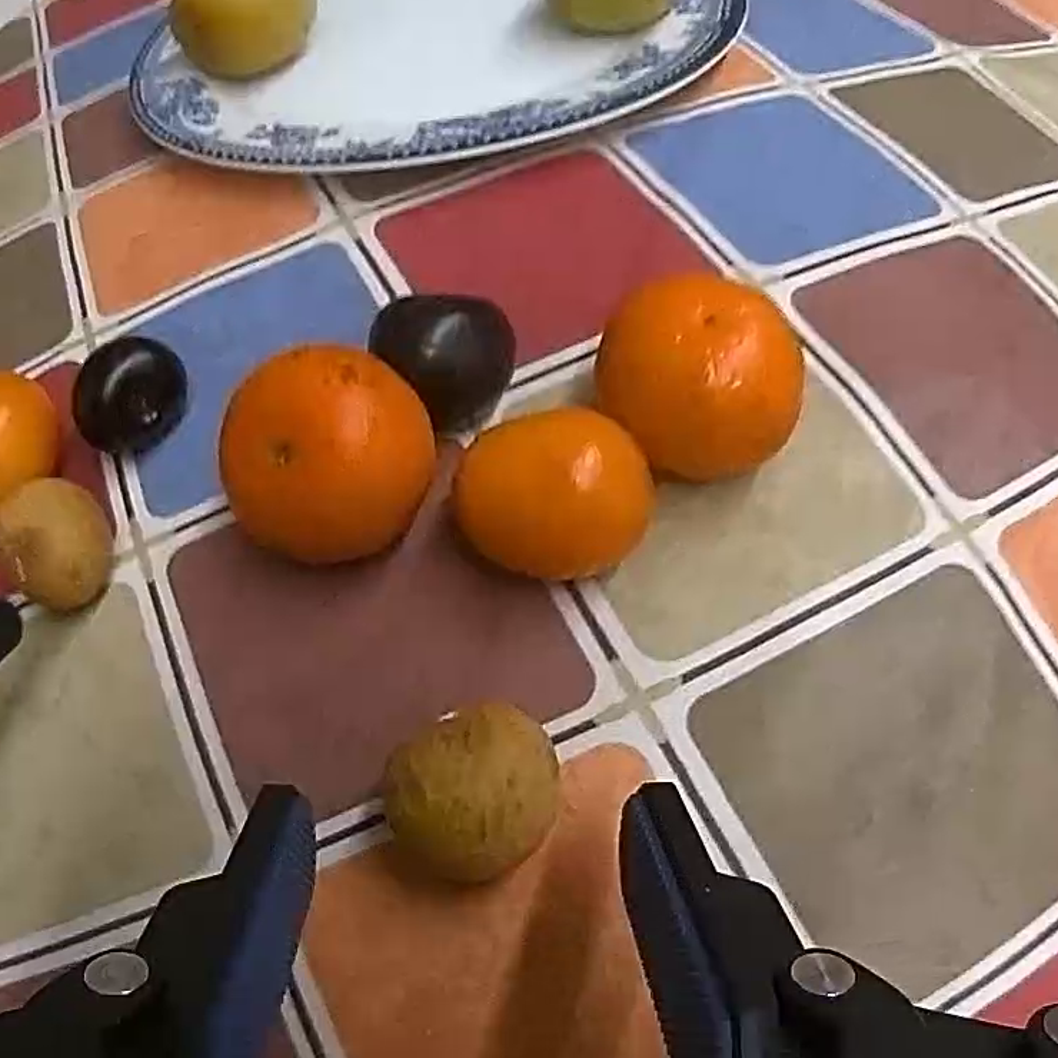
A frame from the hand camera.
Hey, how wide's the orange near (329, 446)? Around 39 millimeters.
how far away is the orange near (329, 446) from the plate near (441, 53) Around 190 millimeters.
